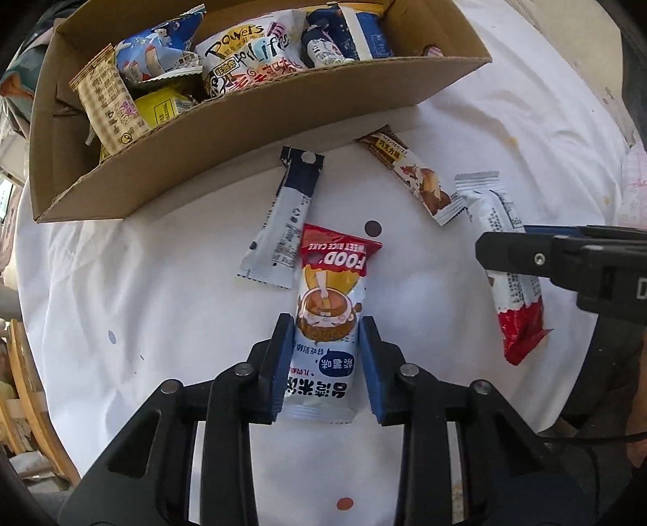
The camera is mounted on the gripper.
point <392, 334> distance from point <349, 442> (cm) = 6.5
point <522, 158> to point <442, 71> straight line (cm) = 11.8
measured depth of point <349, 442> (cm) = 10.7
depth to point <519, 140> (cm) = 15.8
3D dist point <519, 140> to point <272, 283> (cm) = 24.2
